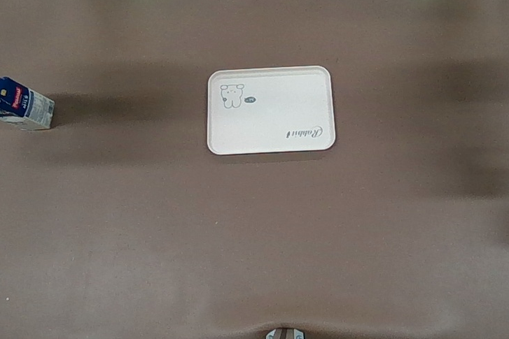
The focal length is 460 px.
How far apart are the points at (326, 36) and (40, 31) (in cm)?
76.0
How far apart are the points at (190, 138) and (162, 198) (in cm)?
15.7
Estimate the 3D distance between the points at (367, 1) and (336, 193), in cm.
53.3
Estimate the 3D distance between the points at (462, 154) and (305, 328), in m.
0.529
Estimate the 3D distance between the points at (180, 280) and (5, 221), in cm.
43.1
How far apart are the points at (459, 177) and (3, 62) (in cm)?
117.5
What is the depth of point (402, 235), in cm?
102.5
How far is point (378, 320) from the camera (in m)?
0.958
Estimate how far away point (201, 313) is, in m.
0.978
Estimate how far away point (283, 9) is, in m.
1.229
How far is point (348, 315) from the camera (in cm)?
96.0
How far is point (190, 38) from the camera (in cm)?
121.5
